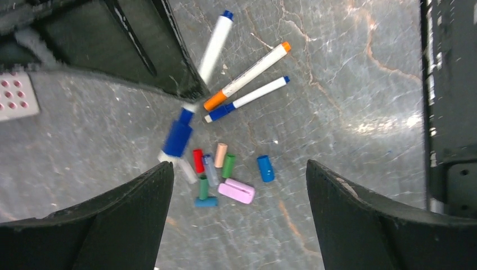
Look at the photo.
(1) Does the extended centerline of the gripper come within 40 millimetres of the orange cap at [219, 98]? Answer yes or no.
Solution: no
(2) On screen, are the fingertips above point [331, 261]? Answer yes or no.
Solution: Yes.
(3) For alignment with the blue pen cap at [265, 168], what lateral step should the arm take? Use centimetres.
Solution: It's 3.1 centimetres to the right.
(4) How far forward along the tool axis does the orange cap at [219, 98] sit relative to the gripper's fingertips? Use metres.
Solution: About 0.142 metres.
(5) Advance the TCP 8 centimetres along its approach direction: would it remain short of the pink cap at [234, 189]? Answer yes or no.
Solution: no
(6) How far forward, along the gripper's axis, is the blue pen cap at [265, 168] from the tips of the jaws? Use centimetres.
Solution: 7.6 centimetres or so.
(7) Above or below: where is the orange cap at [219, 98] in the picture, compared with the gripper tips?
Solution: The orange cap at [219, 98] appears above the gripper tips in the picture.
